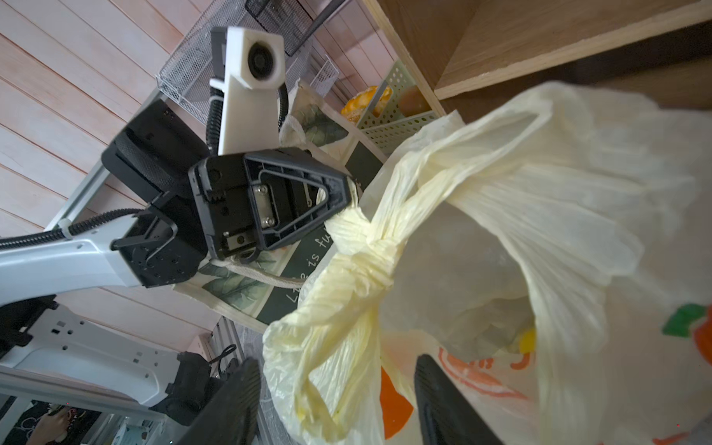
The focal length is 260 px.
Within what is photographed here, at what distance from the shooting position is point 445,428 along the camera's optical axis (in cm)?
7.3

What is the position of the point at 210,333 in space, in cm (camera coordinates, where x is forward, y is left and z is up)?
(73.4, 43.1, -30.7)

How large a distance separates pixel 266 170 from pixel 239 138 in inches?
1.54

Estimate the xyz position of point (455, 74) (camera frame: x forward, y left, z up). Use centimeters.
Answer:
(23.9, -8.8, 12.4)

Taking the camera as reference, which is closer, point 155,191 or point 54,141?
point 155,191

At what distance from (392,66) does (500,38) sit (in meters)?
0.434

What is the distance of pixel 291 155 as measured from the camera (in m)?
0.172

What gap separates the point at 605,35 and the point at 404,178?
154 millimetres

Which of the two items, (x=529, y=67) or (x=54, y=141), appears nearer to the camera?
(x=529, y=67)

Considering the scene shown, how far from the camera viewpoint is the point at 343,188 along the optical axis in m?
0.141

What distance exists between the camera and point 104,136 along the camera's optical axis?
0.548 metres

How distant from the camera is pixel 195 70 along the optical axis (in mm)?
560

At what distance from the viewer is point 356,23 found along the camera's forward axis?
62.6cm

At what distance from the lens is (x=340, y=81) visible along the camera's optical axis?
0.820 meters

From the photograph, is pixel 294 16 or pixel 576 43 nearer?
pixel 576 43

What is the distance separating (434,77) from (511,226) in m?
0.197

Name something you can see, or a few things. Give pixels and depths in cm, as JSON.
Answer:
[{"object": "knot", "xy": [377, 244], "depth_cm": 11.2}]

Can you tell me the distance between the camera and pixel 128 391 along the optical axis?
1.146 ft
